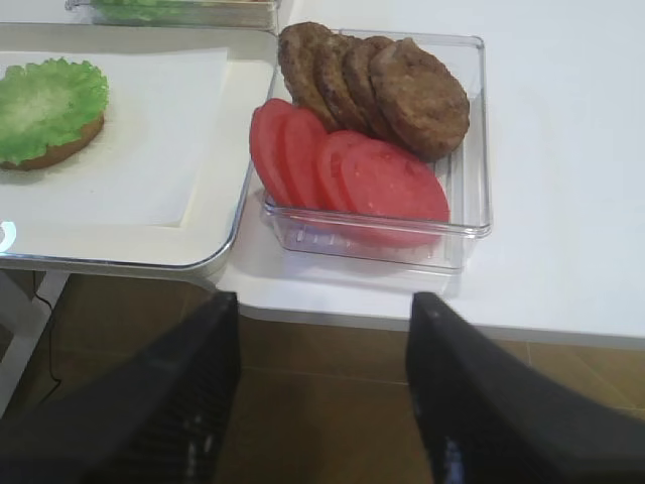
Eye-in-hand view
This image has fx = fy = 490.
Range to the point at (93, 226)? Reply in plain English. Relative to the camera, the point at (93, 226) sits at a depth of 13.4 inches.
For my depth test, please say which of the point at (585, 16) and the point at (493, 258) is the farther object. Reply in plain English. Of the point at (585, 16) and the point at (493, 258), the one with the larger depth is the point at (585, 16).
Is the point at (300, 249) farther from the camera than the point at (585, 103), or is it the other way around? Reply in plain English. Between the point at (300, 249) and the point at (585, 103), the object deeper in the scene is the point at (585, 103).
the camera and the point at (15, 154) less than 23 inches apart? Yes.
Using depth, how far is the point at (300, 249) from the point at (585, 103)? Reply in plain English. distance from the point at (300, 249) to the point at (585, 103) is roughly 10.7 inches
